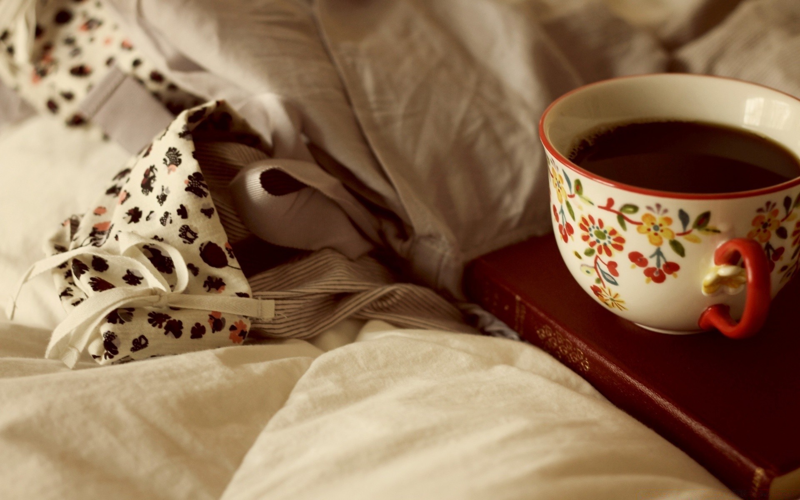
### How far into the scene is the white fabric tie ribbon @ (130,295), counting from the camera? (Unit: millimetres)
390mm

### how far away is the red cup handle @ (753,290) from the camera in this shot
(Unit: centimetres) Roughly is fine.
35cm

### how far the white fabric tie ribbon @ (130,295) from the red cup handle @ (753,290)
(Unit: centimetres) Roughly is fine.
26cm

